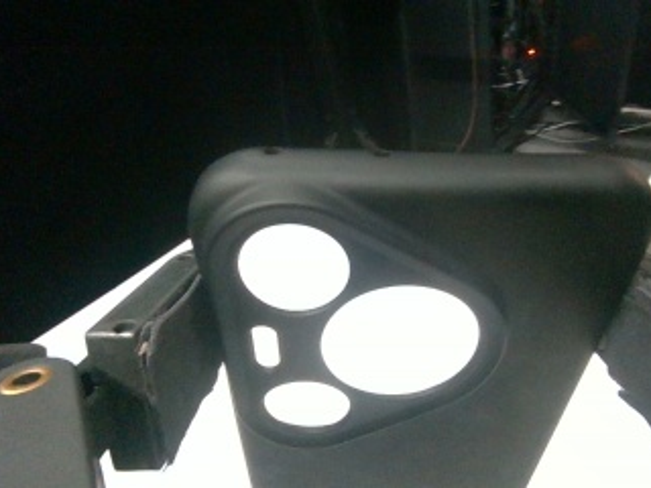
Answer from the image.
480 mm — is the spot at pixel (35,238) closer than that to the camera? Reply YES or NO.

NO

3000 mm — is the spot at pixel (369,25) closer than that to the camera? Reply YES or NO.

YES

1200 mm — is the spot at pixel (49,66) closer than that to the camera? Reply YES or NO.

YES

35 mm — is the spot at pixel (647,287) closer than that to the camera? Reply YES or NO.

NO

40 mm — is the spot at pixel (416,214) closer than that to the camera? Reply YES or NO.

NO

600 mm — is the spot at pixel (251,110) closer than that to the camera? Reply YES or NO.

NO

